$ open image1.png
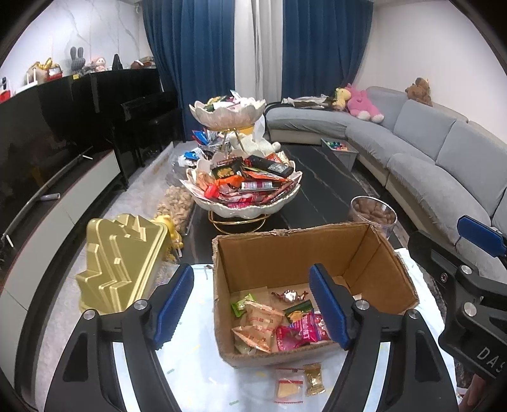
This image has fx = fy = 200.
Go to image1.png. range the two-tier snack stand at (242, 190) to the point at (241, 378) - 350 mm.
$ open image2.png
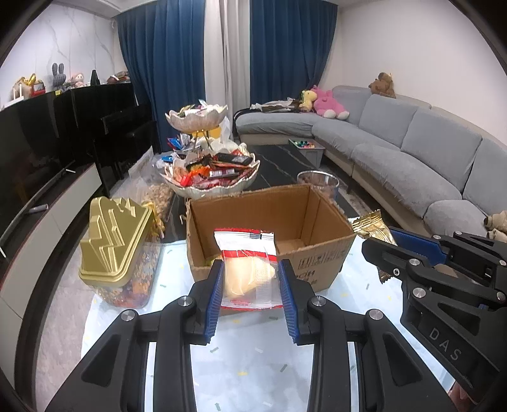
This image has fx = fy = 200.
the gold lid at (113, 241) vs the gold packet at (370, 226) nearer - The gold packet.
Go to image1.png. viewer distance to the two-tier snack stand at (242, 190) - 404 mm.
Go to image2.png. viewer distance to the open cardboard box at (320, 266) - 270 mm.
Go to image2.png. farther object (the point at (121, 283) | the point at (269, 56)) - The point at (269, 56).
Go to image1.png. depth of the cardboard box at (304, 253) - 277 mm.
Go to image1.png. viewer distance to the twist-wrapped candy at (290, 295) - 315 mm.
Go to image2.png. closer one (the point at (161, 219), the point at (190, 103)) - The point at (161, 219).
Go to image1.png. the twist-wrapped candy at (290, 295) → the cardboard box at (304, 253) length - 92 mm.
